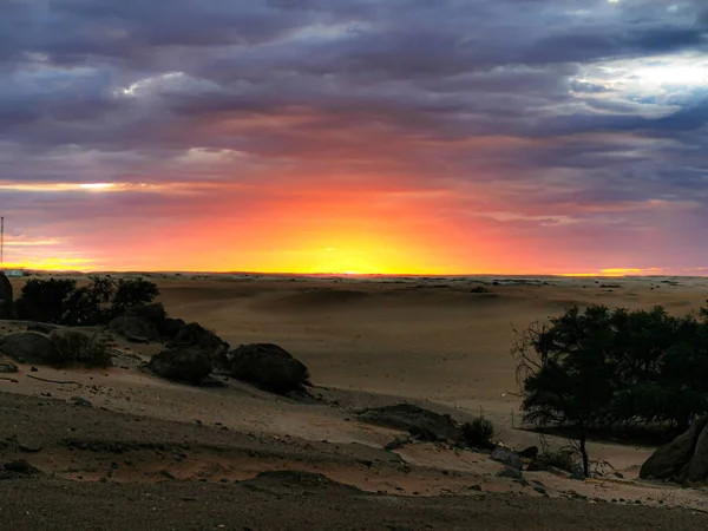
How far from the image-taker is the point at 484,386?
28.0 meters

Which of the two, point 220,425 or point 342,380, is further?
point 342,380

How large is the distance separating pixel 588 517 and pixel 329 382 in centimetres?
1895

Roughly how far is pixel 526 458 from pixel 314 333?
94.2 feet

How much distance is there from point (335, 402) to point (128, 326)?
6.41 metres

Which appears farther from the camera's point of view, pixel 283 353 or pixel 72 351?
pixel 283 353

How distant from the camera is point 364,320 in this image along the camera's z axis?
50594 mm

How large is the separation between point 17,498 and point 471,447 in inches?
343

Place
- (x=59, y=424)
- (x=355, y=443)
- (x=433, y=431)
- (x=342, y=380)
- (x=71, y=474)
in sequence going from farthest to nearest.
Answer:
(x=342, y=380)
(x=433, y=431)
(x=355, y=443)
(x=59, y=424)
(x=71, y=474)

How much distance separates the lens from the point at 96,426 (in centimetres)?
1029

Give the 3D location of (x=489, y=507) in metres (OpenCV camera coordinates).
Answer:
(1.40, 2.51, 8.78)

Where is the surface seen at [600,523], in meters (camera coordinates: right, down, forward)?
(2.46, 2.58, 8.50)

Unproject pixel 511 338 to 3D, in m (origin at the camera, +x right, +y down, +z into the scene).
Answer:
(7.54, 3.48, 40.69)

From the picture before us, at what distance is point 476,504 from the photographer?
8953 mm

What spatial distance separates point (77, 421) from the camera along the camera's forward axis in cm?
1041

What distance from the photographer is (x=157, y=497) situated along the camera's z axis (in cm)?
767

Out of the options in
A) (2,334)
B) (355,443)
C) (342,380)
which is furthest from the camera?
(342,380)

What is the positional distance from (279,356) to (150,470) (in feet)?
34.0

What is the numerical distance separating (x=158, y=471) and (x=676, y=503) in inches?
250

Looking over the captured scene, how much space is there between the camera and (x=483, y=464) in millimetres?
12305

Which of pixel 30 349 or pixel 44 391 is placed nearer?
pixel 44 391

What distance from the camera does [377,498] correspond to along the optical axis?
28.7 feet

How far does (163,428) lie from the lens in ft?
36.3
